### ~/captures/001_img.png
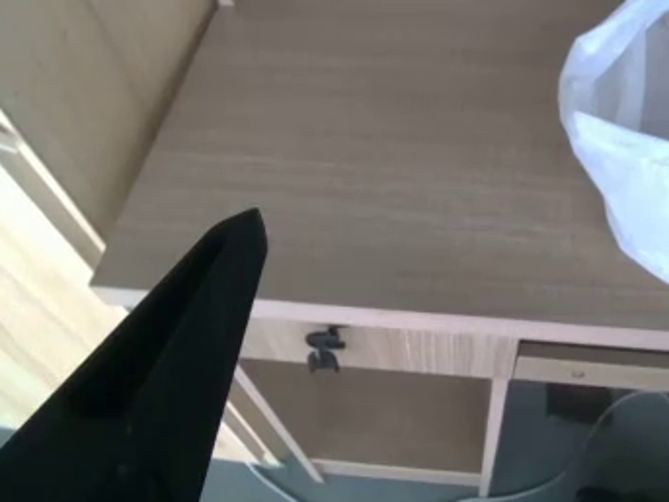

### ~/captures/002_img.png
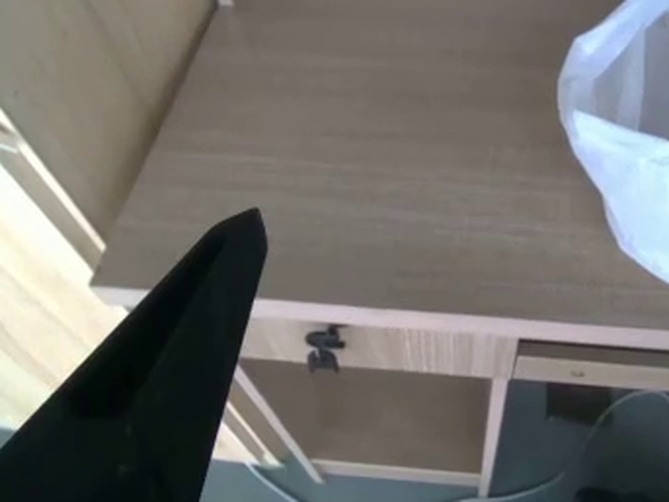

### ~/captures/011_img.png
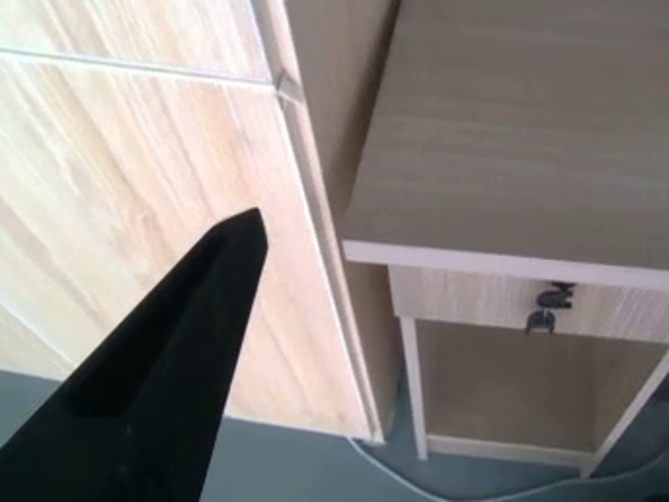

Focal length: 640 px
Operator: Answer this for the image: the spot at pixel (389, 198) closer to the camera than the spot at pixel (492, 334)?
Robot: yes
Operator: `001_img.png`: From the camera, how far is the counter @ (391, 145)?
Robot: about 548 millimeters
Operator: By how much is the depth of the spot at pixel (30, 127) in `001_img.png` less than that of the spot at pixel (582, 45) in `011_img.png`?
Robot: 111 millimeters
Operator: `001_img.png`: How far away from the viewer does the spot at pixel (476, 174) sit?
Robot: about 518 millimeters
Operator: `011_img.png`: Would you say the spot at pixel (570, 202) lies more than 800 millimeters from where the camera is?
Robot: no
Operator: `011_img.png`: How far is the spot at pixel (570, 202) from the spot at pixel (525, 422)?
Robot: about 598 millimeters
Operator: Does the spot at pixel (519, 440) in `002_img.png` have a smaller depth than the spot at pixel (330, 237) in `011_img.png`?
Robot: no
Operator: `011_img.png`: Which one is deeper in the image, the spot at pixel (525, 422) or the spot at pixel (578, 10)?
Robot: the spot at pixel (525, 422)
